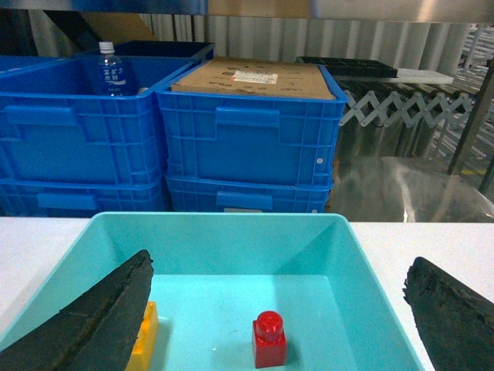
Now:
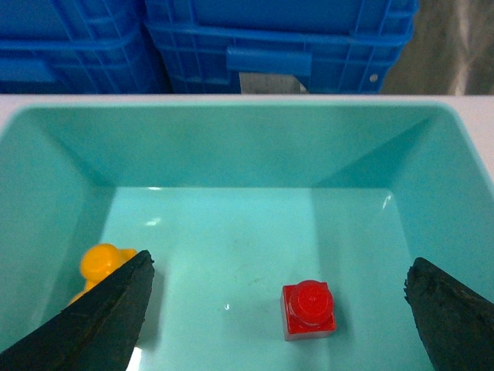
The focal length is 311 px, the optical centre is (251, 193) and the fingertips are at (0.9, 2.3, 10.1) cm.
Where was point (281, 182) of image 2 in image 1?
[252, 269]
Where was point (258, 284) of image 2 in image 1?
[236, 333]
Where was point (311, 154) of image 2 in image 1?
[270, 248]
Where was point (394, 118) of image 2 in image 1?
[315, 224]
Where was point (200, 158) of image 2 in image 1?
[197, 250]
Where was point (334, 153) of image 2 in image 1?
[284, 248]
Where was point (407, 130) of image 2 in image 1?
[323, 231]
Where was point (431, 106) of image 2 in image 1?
[333, 215]
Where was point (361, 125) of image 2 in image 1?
[297, 228]
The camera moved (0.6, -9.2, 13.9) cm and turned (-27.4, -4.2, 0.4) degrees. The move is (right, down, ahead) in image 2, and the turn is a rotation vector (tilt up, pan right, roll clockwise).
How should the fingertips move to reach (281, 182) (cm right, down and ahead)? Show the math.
Match in image 1: (252, 269)
Lens distortion: small
Without the rotation = (252, 269) rotated by (27.4, 4.2, -0.4) degrees = (275, 117)
Shift in y = 117 - 182 = -65 px
Pixels from centre = 117 - 193 = -76 px
Depth = (focal length · move down - pixels from centre · move ahead) / shift = (311 · (-9.2) - (-76) · 13.9) / (-65) = (-2861.2 - (-1056.4)) / (-65) = -1804.8 / (-65) = 27.8 cm
Right of the camera = (x - centre x) · depth / focal length = (281 - 251) · 27.8 / 311 = 2.7 cm
Down from the camera = (y - centre y) · depth / focal length = (182 - 193) · 27.8 / 311 = -1.0 cm
From the fingertips = (right, down, depth) - fingertips = (2.7, -1.0, 27.8) - (0.9, 2.3, 10.1) = (1.8, -3.3, 17.7) cm
Between the fingers? no
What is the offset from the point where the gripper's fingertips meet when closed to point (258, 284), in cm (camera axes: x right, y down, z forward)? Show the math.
Match in image 1: (236, 333)
Lens distortion: small
Without the rotation = (236, 333) rotated by (27.4, 4.2, -0.4) degrees = (260, 176)
Shift in y = 176 - 284 = -108 px
Pixels from centre = 176 - 193 = -17 px
Depth = (focal length · move down - pixels from centre · move ahead) / shift = (311 · (-9.2) - (-17) · 13.9) / (-108) = (-2861.2 - (-236.3)) / (-108) = -2624.9 / (-108) = 24.3 cm
Right of the camera = (x - centre x) · depth / focal length = (258 - 251) · 24.3 / 311 = 0.5 cm
Down from the camera = (y - centre y) · depth / focal length = (284 - 193) · 24.3 / 311 = 7.1 cm
From the fingertips = (right, down, depth) - fingertips = (0.5, 7.1, 24.3) - (0.9, 2.3, 10.1) = (-0.4, 4.8, 14.2) cm
Between the fingers? no
